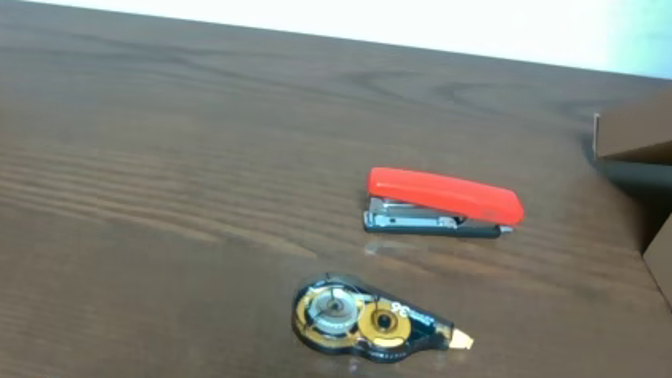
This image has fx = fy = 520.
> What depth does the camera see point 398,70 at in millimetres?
547
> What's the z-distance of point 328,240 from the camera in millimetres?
339
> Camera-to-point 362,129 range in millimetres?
450
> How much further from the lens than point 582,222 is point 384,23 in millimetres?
211
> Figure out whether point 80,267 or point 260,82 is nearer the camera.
point 80,267
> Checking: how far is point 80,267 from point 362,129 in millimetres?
251
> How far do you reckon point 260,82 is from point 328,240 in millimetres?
223
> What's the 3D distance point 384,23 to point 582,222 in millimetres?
319
